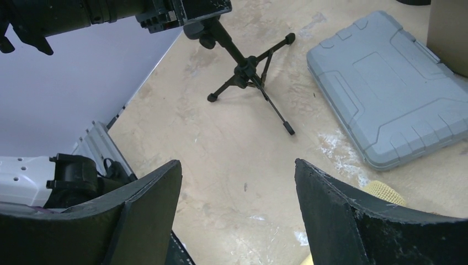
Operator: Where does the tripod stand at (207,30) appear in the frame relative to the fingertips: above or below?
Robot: In the frame, the tripod stand at (207,30) is above the fingertips.
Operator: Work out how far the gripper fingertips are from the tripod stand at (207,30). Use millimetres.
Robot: The gap is 238 millimetres.
